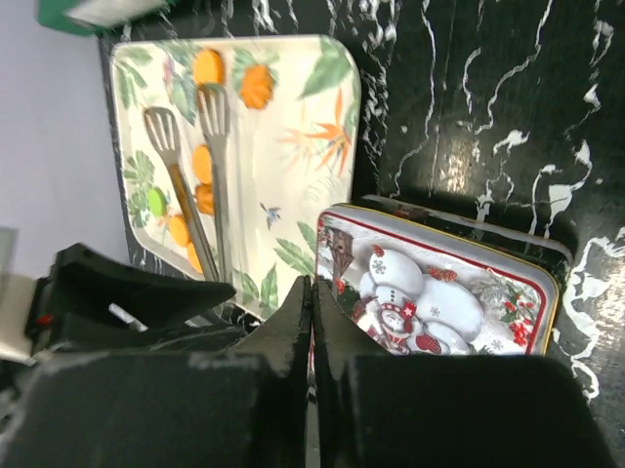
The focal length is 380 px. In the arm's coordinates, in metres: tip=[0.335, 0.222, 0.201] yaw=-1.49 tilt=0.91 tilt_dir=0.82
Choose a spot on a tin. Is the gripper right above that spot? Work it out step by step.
Tin: at (439, 292)
Spot straight below the gripper: (454, 227)
Gap right in the image ~ 0.002 m
Gap up in the image ~ -0.040 m
Image right, in the arm's axes = (cos(yaw), sin(yaw)) = (cos(-1.49), sin(-1.49)) = (0.081, -0.997)
Image up, in the arm's axes = (-sin(yaw), cos(yaw)) = (0.997, 0.081)
Move = gap right * image right + gap up * image up = 0.002 * (0.081, -0.997) + (-0.040) * (0.997, 0.081) = (-0.040, -0.005) m
Goal = tip + move = (0.335, 0.222) + (-0.040, -0.005) = (0.295, 0.217) m
Distance to move = sqrt((-0.040)**2 + (-0.005)**2) = 0.040 m
Lined up (within 0.02 m)? 0.040 >= 0.02, so no
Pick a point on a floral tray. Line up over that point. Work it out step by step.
Floral tray: at (312, 117)
Spot straight below the gripper: (454, 227)
Gap right in the image ~ -0.152 m
Gap up in the image ~ 0.079 m
Image right, in the arm's axes = (cos(yaw), sin(yaw)) = (cos(-1.49), sin(-1.49)) = (0.081, -0.997)
Image up, in the arm's axes = (-sin(yaw), cos(yaw)) = (0.997, 0.081)
Move = gap right * image right + gap up * image up = -0.152 * (0.081, -0.997) + 0.079 * (0.997, 0.081) = (0.066, 0.158) m
Goal = tip + move = (0.335, 0.222) + (0.066, 0.158) = (0.401, 0.380) m
Distance to move = sqrt(0.066**2 + 0.158**2) = 0.171 m
Lined up to begin with (within 0.02 m)? 0.171 >= 0.02, so no
